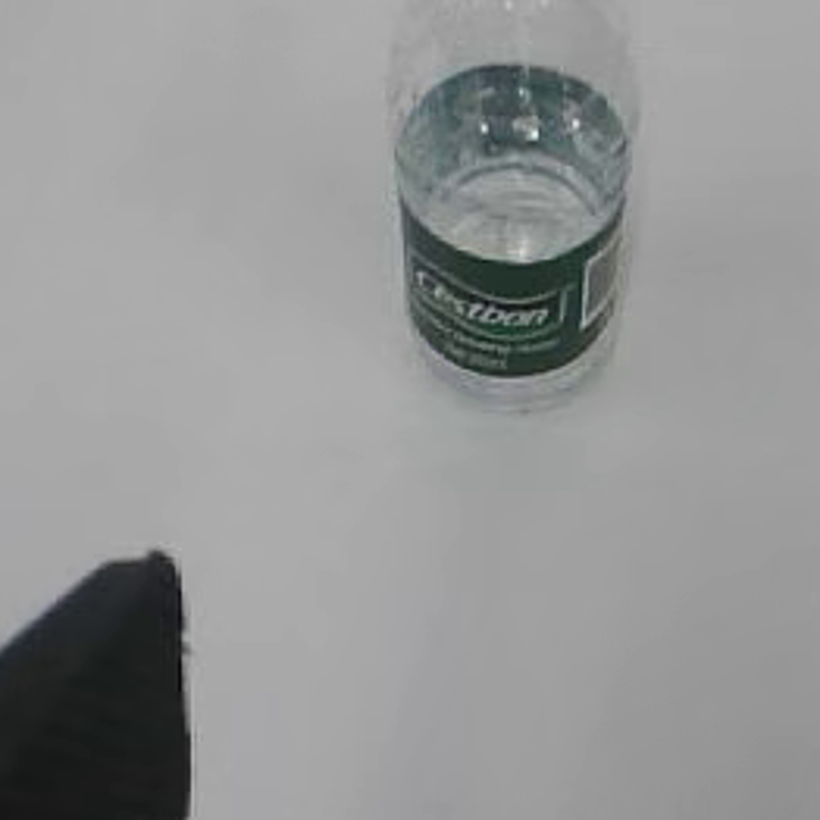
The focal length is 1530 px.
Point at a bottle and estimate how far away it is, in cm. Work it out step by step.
Pixel: (508, 76)
Edges: (393, 114), (633, 93)
Size in the image = √((633 − 393)² + (114 − 93)²) = 241 px
Real size ≈ 5.4 cm
Distance from the camera = focal length × real size / size in the image = 1530 × 5.4 / 241 = 34.3 cm
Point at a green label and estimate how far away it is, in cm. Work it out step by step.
Pixel: (496, 317)
Edges: (409, 289), (615, 295)
Size in the image = √((615 − 409)² + (295 − 289)²) = 206 px
Real size ≈ 5.2 cm
Distance from the camera = focal length × real size / size in the image = 1530 × 5.2 / 206 = 38.6 cm
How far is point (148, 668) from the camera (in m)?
0.105
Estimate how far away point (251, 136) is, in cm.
47.6
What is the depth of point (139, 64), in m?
0.491
